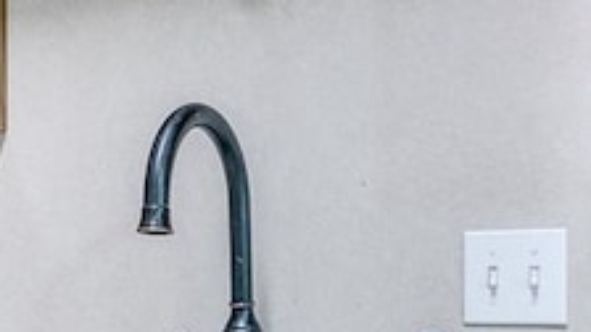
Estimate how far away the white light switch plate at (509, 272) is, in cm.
106.9
